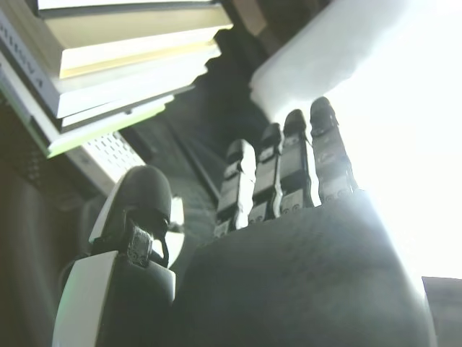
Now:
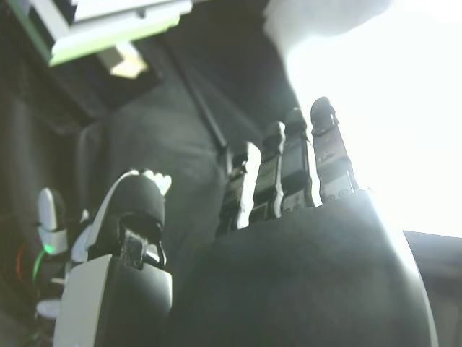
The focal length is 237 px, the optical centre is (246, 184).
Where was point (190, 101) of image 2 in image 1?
[189, 166]
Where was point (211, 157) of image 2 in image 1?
[210, 216]
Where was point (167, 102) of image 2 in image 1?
[167, 169]
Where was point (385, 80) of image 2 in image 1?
[364, 131]
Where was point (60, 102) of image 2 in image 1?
[65, 181]
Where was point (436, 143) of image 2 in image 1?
[428, 183]
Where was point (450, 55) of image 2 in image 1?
[418, 104]
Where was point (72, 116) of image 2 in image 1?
[75, 192]
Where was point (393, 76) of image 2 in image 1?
[371, 127]
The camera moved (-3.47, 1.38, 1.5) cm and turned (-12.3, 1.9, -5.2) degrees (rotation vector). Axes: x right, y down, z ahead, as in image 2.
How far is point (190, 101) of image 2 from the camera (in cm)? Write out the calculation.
Same point in image 1: (189, 166)
Lens distortion: small
Corrected for the turn = (189, 166) rotated by (12.3, -1.9, 5.2) degrees = (182, 107)
Parallax in x = 182 - 190 = -8 px, too small to triangulate
Estimated depth ≈ 83.6 cm
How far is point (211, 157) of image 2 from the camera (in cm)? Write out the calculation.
Same point in image 1: (210, 216)
Lens distortion: small
Corrected for the turn = (210, 216) rotated by (12.3, -1.9, 5.2) degrees = (202, 161)
Parallax in x = 202 - 211 = -9 px, too small to triangulate
Estimated depth ≈ 88.0 cm
